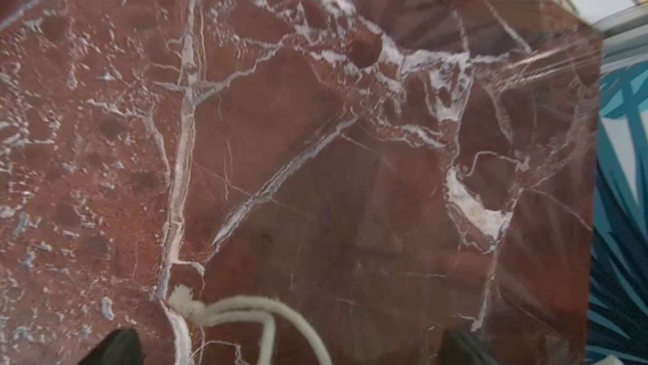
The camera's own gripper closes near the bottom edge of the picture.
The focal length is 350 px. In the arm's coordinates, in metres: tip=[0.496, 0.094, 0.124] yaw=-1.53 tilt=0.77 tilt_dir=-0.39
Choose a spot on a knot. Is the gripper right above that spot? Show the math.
Knot: pixel (185, 302)
Spot straight below the gripper: (219, 289)
Error right in the image ≈ -0.017 m
Error up in the image ≈ -0.006 m
Image right, in the arm's axes = (cos(yaw), sin(yaw)) = (cos(-1.53), sin(-1.53)) = (0.041, -0.999)
Image up, in the arm's axes = (-sin(yaw), cos(yaw)) = (0.999, 0.041)
Move = error right × image right + error up × image up = -0.017 × (0.041, -0.999) + (-0.006) × (0.999, 0.041) = (-0.007, 0.017) m
Target = tip + move = (0.496, 0.094) + (-0.007, 0.017) = (0.489, 0.111) m
Length of the move = √((-0.007)² + 0.017²) = 0.018 m
Lined up (within 0.02 m)? 0.018 < 0.02, so yes
